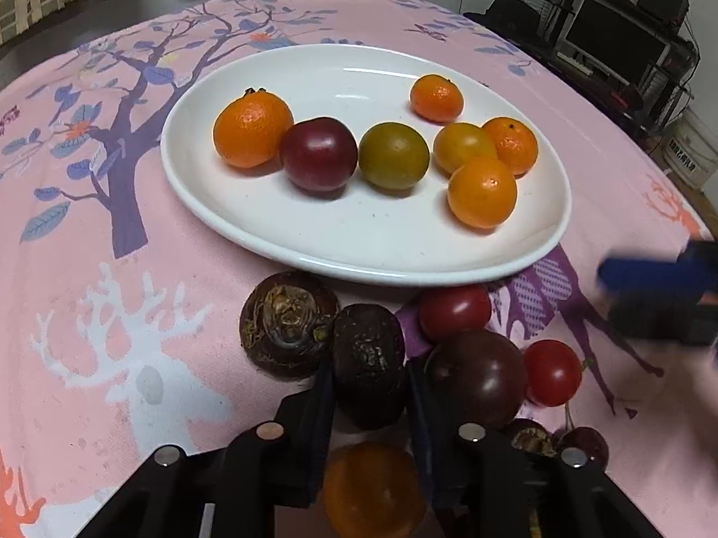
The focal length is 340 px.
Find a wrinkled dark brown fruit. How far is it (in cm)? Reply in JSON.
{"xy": [369, 339], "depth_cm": 10.8}
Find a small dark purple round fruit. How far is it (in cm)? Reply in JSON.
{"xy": [476, 366], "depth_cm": 11.2}
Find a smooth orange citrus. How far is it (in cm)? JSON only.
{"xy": [250, 129], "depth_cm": 14.9}
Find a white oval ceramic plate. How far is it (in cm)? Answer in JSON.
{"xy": [366, 234], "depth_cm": 16.5}
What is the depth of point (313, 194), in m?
0.173
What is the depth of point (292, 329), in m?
0.122
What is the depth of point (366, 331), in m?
0.109
